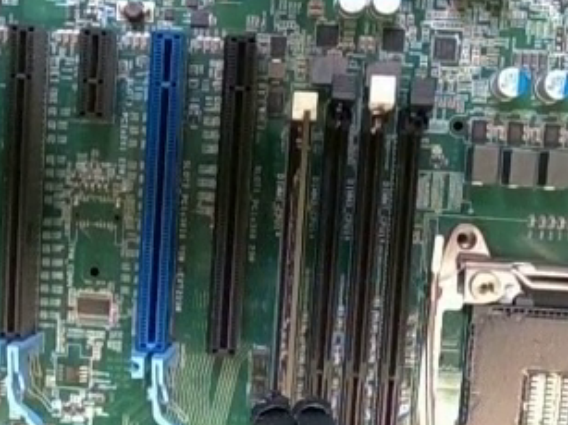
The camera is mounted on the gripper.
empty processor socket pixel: x=552, y=388
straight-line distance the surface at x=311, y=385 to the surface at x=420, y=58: 99 mm
